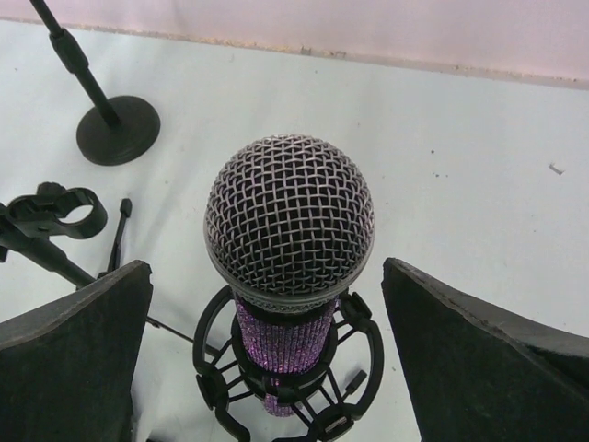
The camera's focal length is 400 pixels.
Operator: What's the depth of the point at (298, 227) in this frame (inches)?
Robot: 4.0in or so.
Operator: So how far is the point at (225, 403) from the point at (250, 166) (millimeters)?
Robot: ~131mm
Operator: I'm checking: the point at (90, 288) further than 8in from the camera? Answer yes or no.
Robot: no
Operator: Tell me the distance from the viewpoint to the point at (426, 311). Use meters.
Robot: Maybe 0.113m.
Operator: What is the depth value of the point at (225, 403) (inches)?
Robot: The depth is 7.4in.
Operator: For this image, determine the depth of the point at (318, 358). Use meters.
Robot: 0.188m, roughly.
